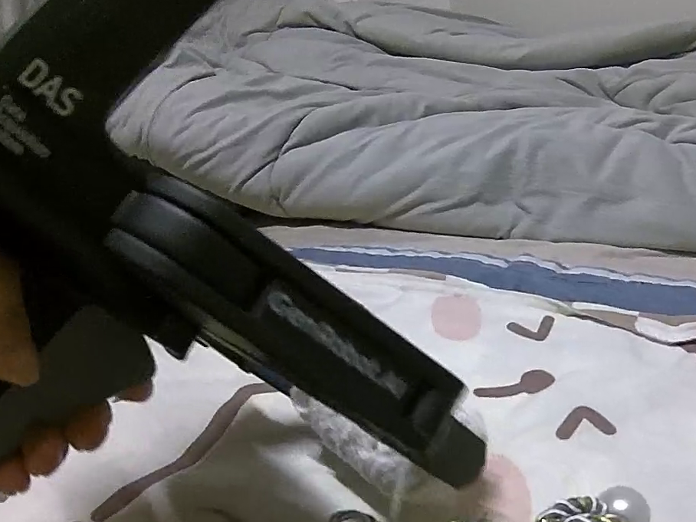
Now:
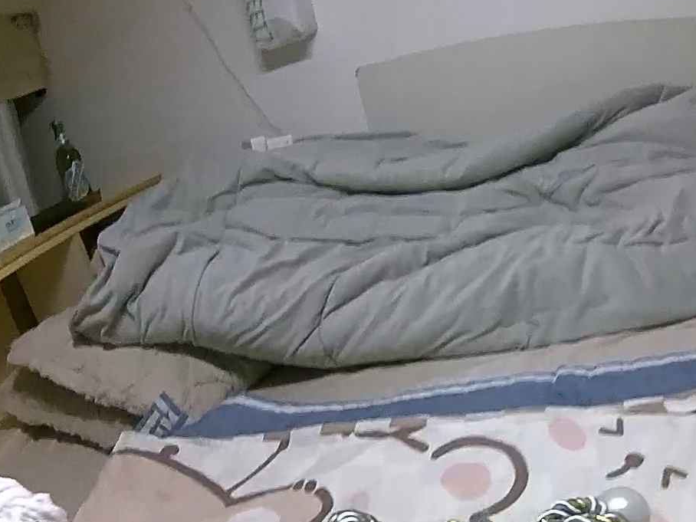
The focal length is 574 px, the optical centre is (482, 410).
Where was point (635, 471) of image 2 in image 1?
[525, 396]
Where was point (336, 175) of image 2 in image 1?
[379, 30]
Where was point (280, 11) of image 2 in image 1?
out of view
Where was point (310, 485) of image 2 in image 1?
hidden
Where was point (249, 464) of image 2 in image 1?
hidden
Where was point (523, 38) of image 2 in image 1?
out of view
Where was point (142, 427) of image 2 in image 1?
hidden
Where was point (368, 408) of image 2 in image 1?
hidden
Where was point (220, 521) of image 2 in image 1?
hidden
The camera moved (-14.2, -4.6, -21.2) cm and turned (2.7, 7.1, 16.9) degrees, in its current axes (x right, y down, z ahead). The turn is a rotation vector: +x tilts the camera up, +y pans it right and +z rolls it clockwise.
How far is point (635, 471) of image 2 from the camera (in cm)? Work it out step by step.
Match in image 1: (525, 396)
Lens distortion: small
With the camera's turn undone = (525, 396) rotated by (-2.7, -7.1, -16.9) degrees = (453, 421)
Disparity in x = 453 - 635 = -182 px
Pixels from centre = 453 - 482 = -29 px
Depth = (focal length * move right - pixels from centre * move ahead) / disparity = (574 * (-14.2) - (-29) * (-21.2)) / (-182) = (-8150.8 - 614.8) / (-182) = -8765.6 / (-182) = 48.2 cm
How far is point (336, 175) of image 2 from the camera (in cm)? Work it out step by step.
Match in image 1: (379, 30)
Lens distortion: too large to triangulate
Depth by eye ≈ 91.3 cm
